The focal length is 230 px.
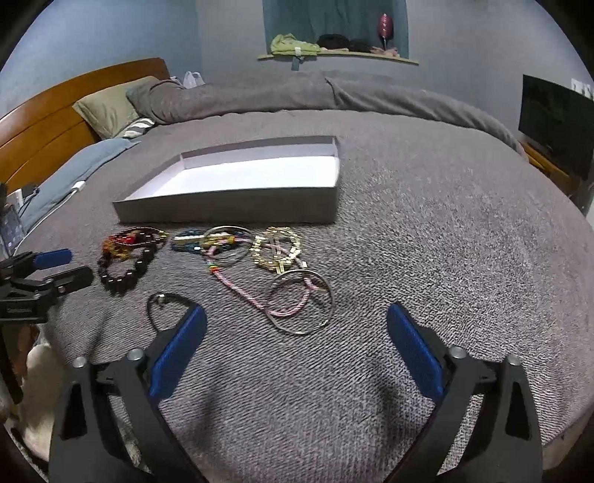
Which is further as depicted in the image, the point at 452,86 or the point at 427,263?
the point at 452,86

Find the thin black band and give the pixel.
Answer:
[166, 299]

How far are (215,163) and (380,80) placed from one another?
45.60 inches

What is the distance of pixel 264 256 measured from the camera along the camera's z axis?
7.18 inches

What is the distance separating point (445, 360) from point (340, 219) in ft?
0.526

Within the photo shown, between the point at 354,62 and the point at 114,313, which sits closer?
the point at 114,313

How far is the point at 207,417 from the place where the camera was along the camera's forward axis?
0.354 feet

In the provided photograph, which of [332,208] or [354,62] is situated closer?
[332,208]

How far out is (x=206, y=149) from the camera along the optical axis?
36.7cm

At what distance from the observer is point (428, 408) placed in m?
0.095

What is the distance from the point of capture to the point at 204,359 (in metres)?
0.137

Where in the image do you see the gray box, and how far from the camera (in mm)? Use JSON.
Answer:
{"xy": [227, 203], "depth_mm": 204}

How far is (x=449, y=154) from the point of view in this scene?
34.7cm

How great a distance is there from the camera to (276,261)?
177mm

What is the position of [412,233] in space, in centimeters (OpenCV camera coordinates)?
(10.5, -0.9, 18.4)

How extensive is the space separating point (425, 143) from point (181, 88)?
56.59 inches

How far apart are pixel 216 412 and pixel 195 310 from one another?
0.077m

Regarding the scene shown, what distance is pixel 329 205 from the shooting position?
19.2cm

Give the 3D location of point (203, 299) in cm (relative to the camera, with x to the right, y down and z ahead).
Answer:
(-7.0, 4.4, 16.4)
